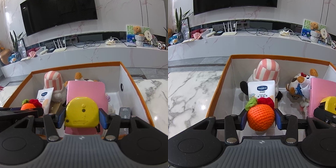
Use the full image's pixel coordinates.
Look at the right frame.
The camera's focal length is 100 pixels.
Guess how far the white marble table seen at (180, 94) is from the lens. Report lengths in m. 0.284 m
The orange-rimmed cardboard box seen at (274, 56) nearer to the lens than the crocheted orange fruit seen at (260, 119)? no
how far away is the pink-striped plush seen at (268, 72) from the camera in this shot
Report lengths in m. 0.193 m
